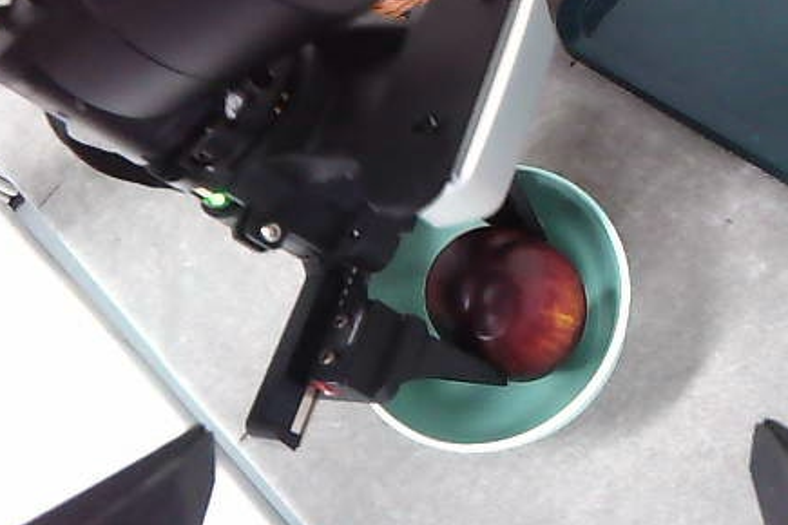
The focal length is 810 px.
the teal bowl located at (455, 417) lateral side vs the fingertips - Left.
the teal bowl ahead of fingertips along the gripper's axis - 176 millimetres.
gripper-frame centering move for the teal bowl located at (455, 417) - 12 millimetres left / 107 millimetres down.
